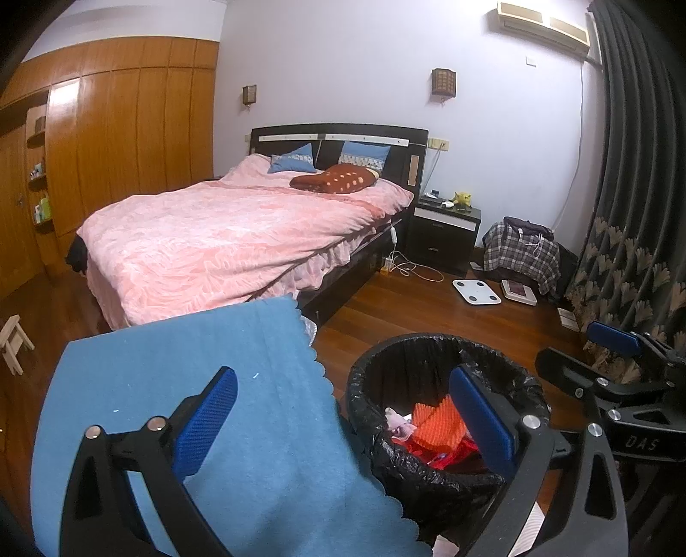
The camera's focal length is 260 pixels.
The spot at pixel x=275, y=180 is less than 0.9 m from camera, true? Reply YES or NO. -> NO
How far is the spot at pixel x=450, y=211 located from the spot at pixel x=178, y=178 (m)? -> 3.14
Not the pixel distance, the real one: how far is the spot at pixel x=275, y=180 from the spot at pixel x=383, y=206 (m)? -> 0.95
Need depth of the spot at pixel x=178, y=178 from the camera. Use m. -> 2.65
